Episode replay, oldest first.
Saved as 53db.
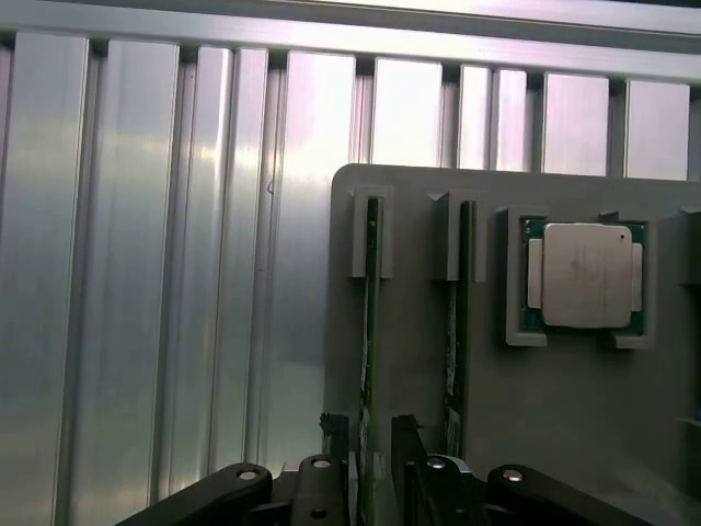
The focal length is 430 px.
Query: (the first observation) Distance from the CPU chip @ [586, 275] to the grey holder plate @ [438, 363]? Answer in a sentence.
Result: It comes to 7.1 cm.
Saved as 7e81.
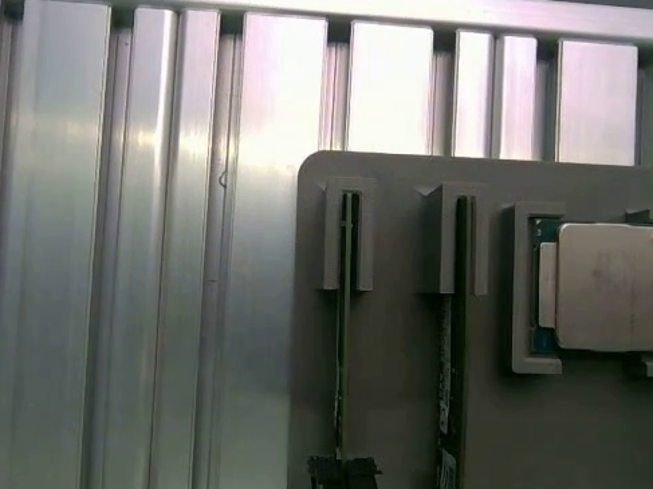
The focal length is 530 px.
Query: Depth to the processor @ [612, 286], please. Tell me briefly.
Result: 17.7 cm or so.
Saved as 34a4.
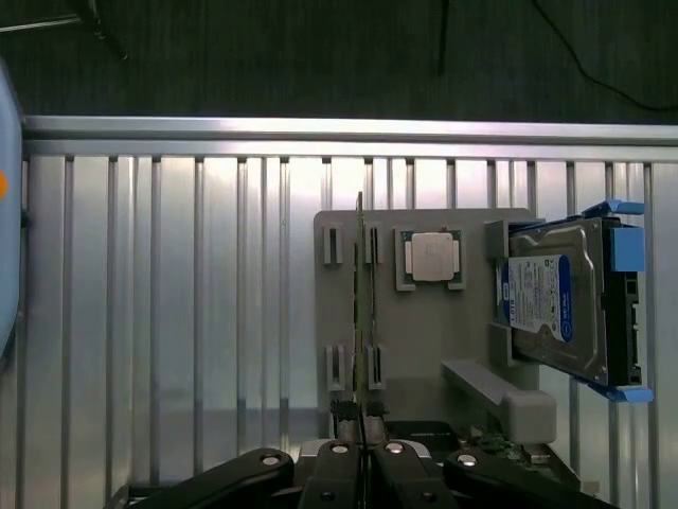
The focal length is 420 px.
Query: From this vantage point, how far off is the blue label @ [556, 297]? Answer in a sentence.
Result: It's roughly 29.0 cm from the lens.
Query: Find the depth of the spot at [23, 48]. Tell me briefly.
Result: Maybe 121.2 cm.
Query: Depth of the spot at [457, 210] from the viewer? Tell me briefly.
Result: Roughly 39.4 cm.
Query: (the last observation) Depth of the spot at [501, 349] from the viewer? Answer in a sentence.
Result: That's 36.5 cm.
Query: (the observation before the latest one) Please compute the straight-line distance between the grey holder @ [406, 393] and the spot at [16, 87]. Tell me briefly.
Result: roughly 17.8 cm
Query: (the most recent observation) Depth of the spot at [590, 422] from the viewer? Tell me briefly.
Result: 40.2 cm, roughly.
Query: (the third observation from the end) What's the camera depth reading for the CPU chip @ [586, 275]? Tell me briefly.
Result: Approximately 17.6 cm.
